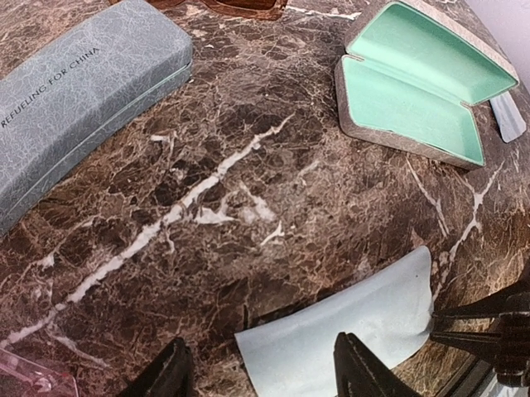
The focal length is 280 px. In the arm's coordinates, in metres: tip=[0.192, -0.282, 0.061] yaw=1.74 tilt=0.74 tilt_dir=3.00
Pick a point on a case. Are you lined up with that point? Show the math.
Case: pixel (415, 72)
Where the gripper would land, going straight down: (240, 329)
Error right in the picture: about 0.141 m
Error up in the picture: about 0.181 m
Picture right, in the arm's axes = (cos(yaw), sin(yaw)) = (cos(1.74), sin(1.74)) = (-0.168, 0.986)
Picture up, in the arm's axes = (-sin(yaw), cos(yaw)) = (-0.986, -0.168)
Move = error right * picture right + error up * picture up = 0.141 * (-0.168, 0.986) + 0.181 * (-0.986, -0.168) = (-0.202, 0.109) m
New position = tip + move = (0.192, -0.282) + (-0.202, 0.109) = (-0.010, -0.173) m
Length of the move = sqrt((-0.202)^2 + 0.109^2) = 0.230 m
Lined up (within 0.02 m)? 0.230 >= 0.02, so no
